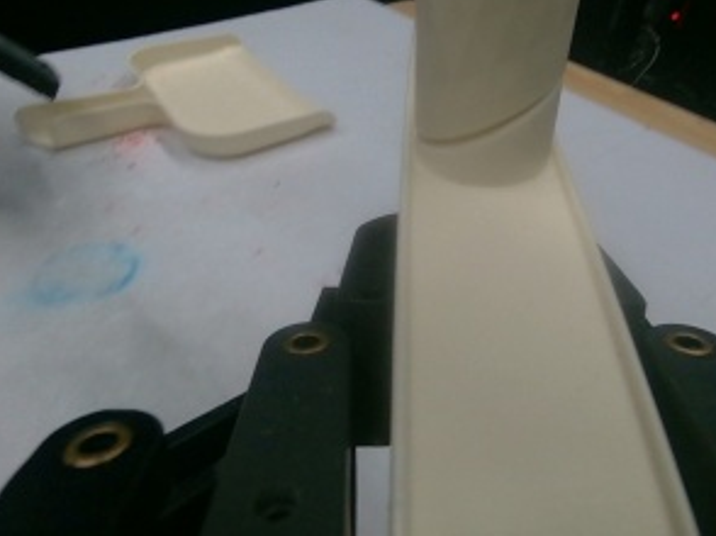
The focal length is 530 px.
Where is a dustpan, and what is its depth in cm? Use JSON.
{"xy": [205, 91], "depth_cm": 41.9}
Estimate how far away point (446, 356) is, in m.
0.07
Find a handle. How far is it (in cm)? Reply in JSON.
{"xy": [59, 125], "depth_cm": 34.1}
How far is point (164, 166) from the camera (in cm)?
33.9
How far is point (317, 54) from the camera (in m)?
0.48
